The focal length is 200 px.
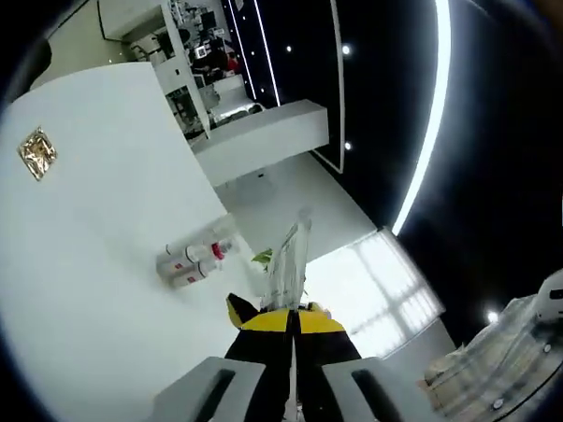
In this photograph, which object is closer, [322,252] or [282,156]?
[322,252]

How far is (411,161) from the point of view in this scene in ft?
7.069

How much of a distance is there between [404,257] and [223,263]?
2743mm

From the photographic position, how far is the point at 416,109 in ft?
5.587

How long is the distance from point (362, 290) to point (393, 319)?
62.1 centimetres

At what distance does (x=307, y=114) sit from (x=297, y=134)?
0.362 m

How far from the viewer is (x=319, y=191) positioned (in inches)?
137.16

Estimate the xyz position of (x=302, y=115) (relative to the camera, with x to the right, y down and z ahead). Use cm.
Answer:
(30.0, -143.9, 270.8)

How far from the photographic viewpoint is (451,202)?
1713mm

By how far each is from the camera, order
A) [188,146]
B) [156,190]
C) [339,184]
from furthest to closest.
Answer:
[339,184] → [188,146] → [156,190]

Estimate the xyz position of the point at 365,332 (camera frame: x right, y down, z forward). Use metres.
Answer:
(1.051, 1.545, 1.998)

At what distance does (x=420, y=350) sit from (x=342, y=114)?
11.708 feet

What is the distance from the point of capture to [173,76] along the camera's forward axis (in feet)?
4.818

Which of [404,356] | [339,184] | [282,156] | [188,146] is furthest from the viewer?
[339,184]

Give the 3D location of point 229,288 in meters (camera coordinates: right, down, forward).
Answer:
(-0.206, 0.300, 0.716)

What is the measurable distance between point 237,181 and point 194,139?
1431 mm

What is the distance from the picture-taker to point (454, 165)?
1.491 metres

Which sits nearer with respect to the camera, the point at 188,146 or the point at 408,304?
the point at 188,146

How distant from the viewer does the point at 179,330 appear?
28.7cm

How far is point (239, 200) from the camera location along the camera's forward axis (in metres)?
3.563

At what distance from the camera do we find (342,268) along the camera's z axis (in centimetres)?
260.9

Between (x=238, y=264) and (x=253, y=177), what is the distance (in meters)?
2.995

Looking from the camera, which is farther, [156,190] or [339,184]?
[339,184]
